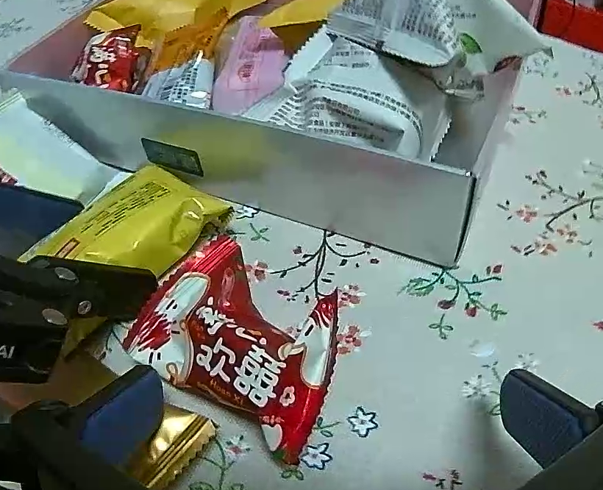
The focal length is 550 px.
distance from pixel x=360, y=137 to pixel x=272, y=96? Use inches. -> 1.6 in
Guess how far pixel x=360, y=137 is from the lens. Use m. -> 0.206 m
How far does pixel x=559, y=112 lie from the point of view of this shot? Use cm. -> 27.6 cm
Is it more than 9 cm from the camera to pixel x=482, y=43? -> yes
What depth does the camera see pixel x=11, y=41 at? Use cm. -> 38.6 cm
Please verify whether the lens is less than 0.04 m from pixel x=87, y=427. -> no
